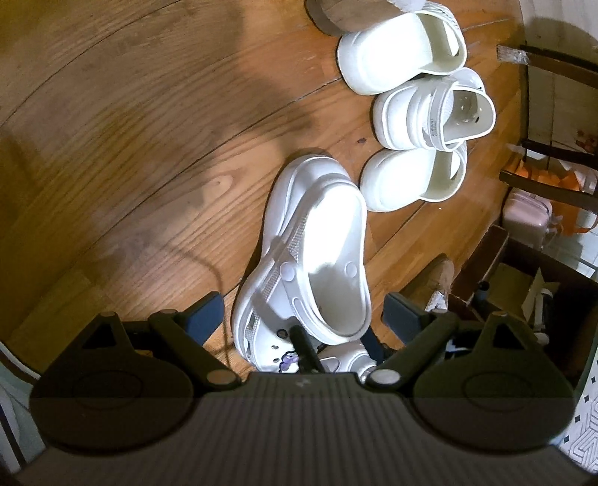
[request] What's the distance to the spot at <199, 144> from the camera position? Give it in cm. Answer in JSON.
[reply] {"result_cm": 21.3}
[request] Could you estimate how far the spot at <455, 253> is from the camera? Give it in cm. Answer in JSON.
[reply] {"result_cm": 69.8}
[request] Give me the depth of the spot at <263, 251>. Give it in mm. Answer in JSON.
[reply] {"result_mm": 271}
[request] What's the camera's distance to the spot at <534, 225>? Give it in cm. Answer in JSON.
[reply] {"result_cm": 77.7}
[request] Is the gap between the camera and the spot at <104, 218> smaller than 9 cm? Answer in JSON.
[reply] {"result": false}
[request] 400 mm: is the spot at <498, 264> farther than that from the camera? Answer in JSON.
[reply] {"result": true}
